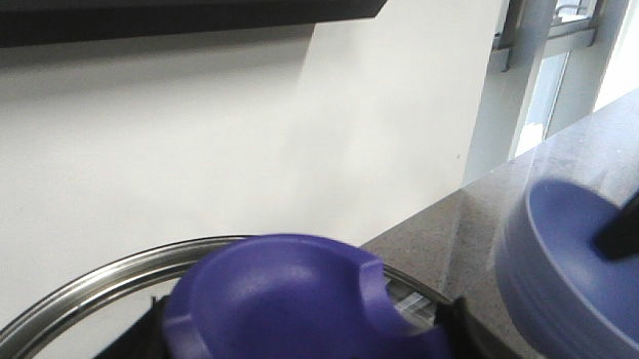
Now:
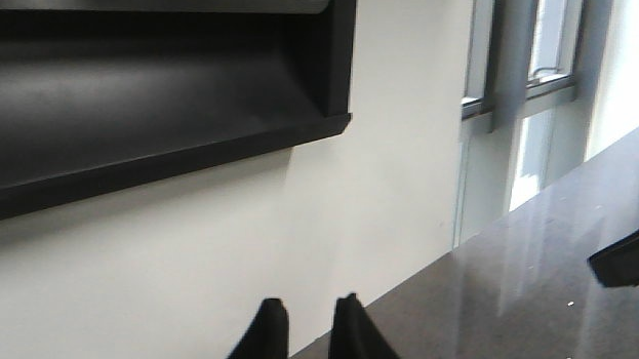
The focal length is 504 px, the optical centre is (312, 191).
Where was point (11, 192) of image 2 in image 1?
out of view
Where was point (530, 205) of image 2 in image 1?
[547, 146]
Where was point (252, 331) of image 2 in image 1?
on the gripper
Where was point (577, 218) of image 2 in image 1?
[598, 163]
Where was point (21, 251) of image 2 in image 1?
out of view
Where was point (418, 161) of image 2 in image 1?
[446, 78]
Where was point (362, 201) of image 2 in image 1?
[381, 116]
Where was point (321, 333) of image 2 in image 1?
hidden
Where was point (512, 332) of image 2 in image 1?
hidden
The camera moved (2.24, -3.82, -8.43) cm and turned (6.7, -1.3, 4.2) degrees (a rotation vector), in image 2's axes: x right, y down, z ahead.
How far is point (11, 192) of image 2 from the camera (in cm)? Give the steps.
Same point in image 1: out of view, so can't triangulate
Depth by eye: about 29.2 cm
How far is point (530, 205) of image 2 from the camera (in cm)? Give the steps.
Same point in image 1: (547, 146)
Lens distortion: small
With the camera's turn undone = (547, 146) rotated by (-6.7, 1.3, -4.2) degrees = (558, 187)
Parallax in x = 558 - 530 = 28 px
Pixels from centre = 558 - 312 = 246 px
Depth = (focal length * move right - pixels from centre * move ahead) / parallax = (504 * 2.24 - 246 * (-8.43)) / 28 = (1128.96 - (-2073.78)) / 28 = 3202.74 / 28 = 114.4 cm
